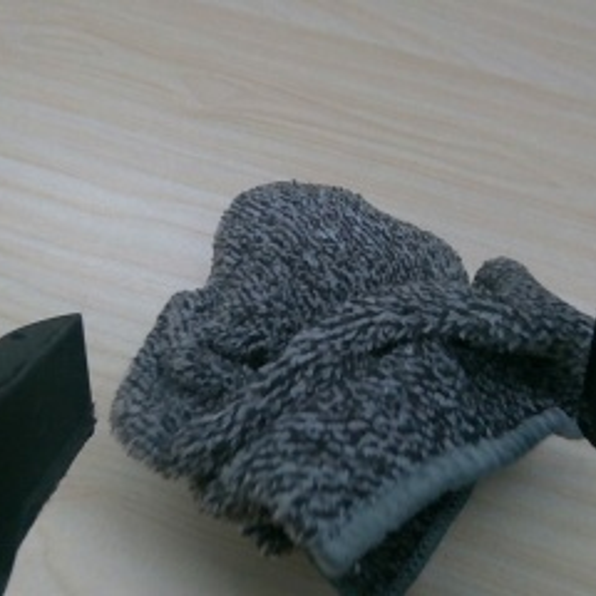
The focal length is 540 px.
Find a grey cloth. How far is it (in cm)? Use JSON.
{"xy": [348, 378], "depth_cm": 9.6}
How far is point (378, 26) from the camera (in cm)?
24.6
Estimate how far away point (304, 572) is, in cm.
14.8
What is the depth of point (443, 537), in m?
0.151
